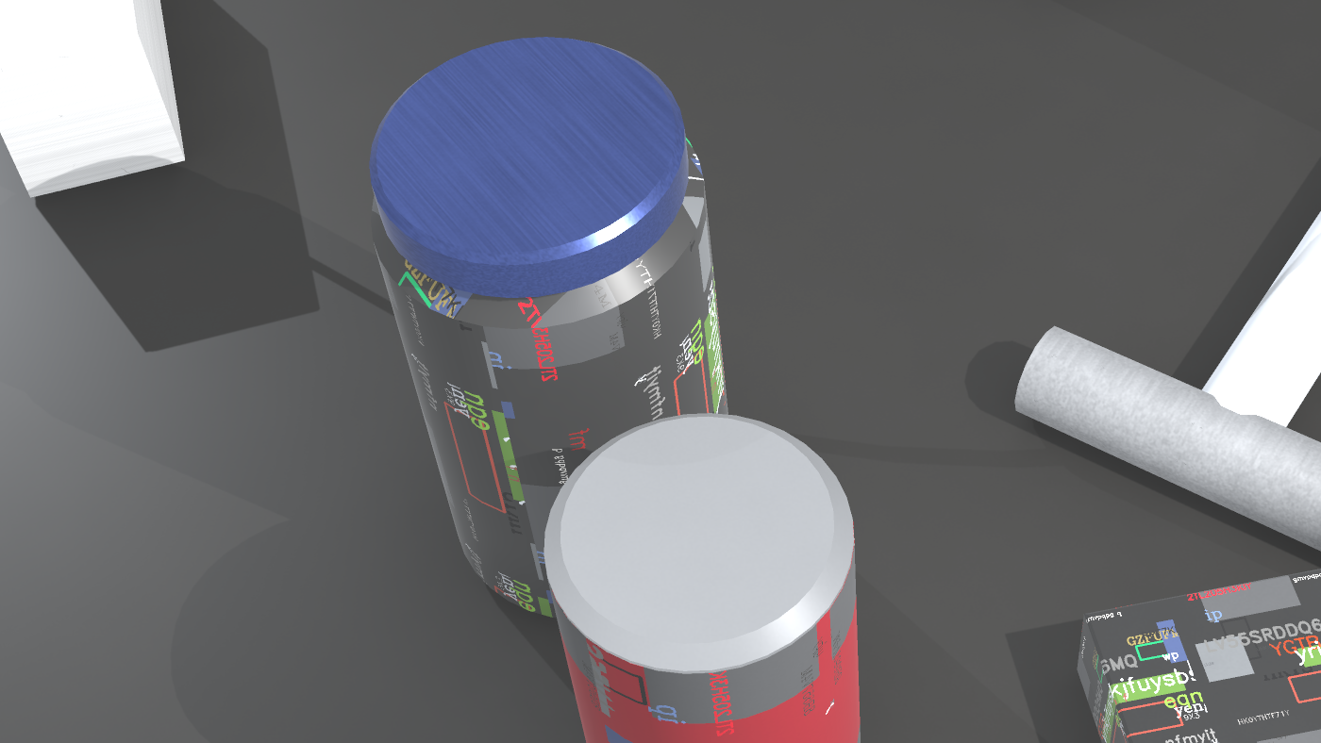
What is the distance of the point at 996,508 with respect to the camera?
0.591 metres

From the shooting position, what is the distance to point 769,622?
0.431 meters

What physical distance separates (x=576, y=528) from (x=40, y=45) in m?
0.302

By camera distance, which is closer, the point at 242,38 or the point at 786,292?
the point at 786,292

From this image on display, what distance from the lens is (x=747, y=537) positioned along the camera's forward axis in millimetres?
445

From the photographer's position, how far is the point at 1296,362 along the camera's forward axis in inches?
23.01

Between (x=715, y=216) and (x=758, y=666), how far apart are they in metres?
0.260

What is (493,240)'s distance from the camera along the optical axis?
0.467m

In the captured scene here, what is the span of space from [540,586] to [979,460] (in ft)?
0.433

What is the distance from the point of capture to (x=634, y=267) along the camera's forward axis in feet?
1.576

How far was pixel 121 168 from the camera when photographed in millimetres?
699

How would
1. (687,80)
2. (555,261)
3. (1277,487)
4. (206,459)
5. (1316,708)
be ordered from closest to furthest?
(555,261) < (1316,708) < (1277,487) < (206,459) < (687,80)

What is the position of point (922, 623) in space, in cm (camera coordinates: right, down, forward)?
(7.0, 6.8, 57.0)

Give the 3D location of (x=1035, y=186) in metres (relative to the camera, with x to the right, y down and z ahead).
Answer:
(0.117, -0.058, 0.665)

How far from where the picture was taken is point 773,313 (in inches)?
25.29

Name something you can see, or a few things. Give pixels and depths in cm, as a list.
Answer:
- jar [542,277]: 46.9 cm

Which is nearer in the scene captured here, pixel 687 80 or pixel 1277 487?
pixel 1277 487

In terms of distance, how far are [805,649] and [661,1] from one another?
13.80 inches
